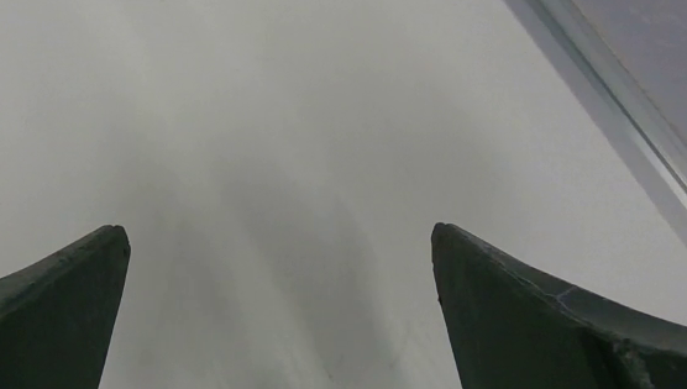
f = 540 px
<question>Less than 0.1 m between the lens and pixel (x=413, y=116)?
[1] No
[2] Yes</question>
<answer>1</answer>
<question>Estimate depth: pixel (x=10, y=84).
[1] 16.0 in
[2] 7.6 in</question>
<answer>2</answer>
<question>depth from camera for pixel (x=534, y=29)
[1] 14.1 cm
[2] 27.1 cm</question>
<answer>2</answer>
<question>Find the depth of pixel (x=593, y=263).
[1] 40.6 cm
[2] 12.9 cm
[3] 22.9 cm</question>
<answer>3</answer>
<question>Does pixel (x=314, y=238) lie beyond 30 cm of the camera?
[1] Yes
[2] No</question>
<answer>2</answer>
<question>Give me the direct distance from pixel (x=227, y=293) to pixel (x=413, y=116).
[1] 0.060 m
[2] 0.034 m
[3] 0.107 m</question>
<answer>3</answer>
